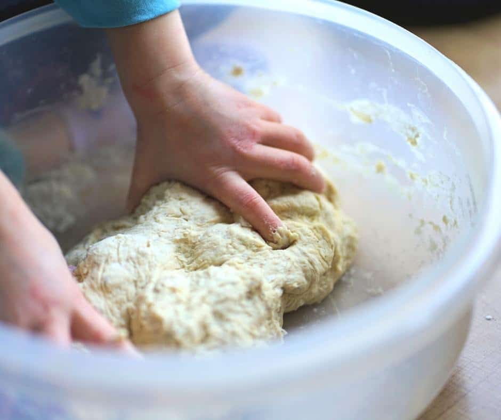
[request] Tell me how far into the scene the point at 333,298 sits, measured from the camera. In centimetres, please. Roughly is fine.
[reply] Looks like 65cm.
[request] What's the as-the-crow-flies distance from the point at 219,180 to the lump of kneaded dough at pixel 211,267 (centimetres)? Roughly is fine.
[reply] I get 8cm.
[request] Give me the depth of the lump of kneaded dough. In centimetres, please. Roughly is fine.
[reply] About 57cm from the camera.
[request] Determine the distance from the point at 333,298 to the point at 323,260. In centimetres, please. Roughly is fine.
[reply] It comes to 5cm.
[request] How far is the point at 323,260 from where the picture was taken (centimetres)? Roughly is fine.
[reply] Roughly 61cm from the viewpoint.
